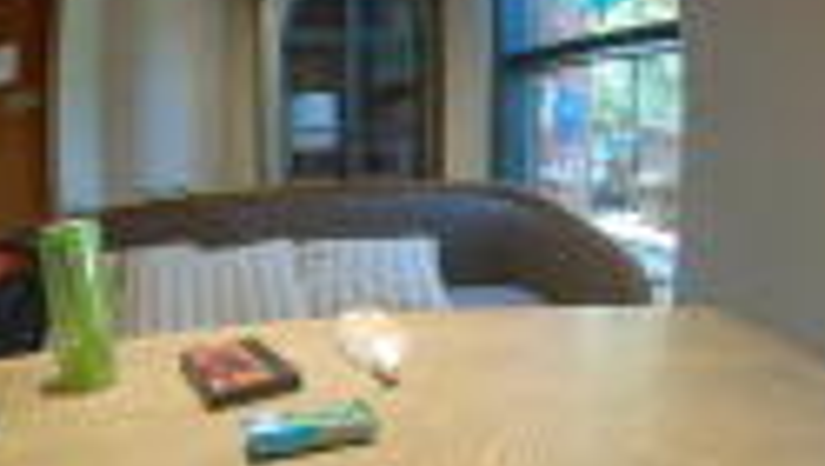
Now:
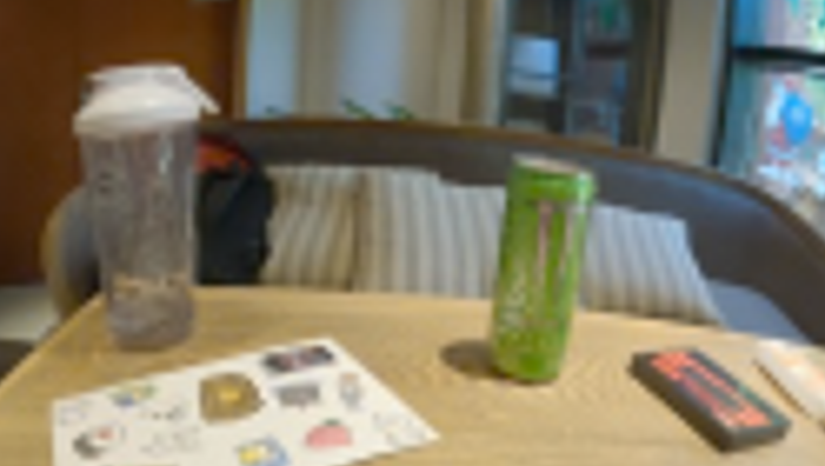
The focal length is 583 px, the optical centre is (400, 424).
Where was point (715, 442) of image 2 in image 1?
[207, 403]
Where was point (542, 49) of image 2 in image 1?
[320, 103]
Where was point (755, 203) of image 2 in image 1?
[506, 201]
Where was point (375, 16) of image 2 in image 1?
[168, 100]
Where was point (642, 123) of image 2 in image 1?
[427, 154]
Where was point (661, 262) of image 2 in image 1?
[395, 281]
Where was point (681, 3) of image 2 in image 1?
[453, 27]
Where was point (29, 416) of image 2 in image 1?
out of view
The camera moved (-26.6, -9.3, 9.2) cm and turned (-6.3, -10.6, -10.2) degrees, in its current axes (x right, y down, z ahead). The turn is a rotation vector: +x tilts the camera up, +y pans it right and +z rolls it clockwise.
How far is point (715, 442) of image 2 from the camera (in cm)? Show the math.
Same point in image 1: (207, 403)
Lens distortion: too large to triangulate
Depth by eye ≈ 34.8 cm
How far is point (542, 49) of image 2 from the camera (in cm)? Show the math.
Same point in image 1: (320, 103)
Lens distortion: too large to triangulate
Depth by eye ≈ 199.9 cm
